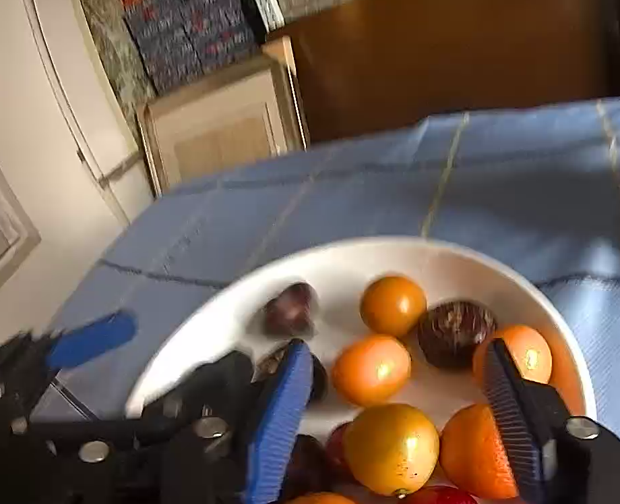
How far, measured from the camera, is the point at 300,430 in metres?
0.218

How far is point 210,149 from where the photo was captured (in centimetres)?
125.6

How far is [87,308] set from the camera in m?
0.454

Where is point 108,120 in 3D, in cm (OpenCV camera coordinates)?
(-74.0, -44.9, 130.9)

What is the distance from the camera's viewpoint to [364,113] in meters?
1.053

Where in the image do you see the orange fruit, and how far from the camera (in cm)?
(474, 452), 13.1 cm

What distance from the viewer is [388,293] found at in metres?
0.225

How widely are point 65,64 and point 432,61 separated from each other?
3.853 ft

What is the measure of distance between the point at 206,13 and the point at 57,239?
855 millimetres

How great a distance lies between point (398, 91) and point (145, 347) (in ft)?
2.885

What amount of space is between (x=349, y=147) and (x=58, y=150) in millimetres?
1141

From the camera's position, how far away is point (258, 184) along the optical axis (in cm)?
51.8

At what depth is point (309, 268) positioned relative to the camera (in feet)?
0.950

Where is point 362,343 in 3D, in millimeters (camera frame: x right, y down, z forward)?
(25, 46, 204)

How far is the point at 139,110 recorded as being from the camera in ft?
4.450

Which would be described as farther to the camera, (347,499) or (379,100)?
(379,100)

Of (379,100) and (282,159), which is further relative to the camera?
(379,100)
